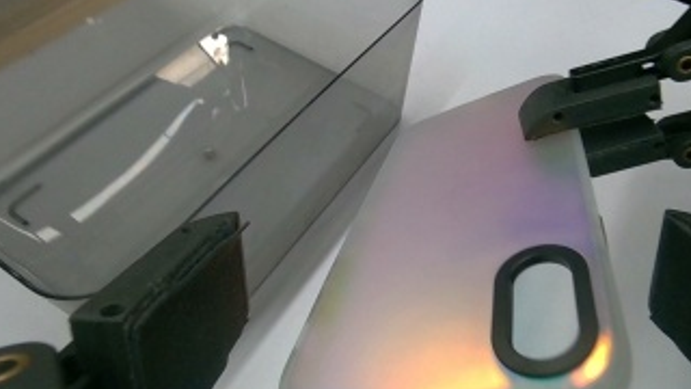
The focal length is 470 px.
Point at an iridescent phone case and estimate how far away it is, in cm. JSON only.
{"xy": [417, 359], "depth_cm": 9.6}
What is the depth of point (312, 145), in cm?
21.9
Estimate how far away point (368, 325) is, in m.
0.11
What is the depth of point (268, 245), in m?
0.24
